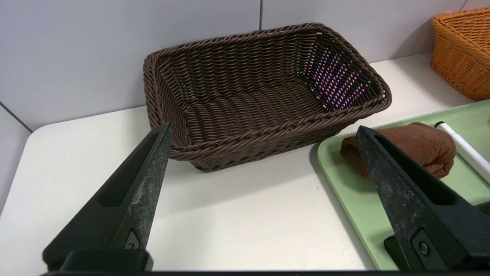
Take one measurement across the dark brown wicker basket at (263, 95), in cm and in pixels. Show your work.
Physical span ~ 29.4 cm
Edges: (149, 120), (369, 64)
Span in pixels = sqrt((369 - 149)**2 + (120 - 64)**2) = 227 px
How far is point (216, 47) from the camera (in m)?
0.372
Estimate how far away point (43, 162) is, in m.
0.366
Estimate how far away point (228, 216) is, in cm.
31.3
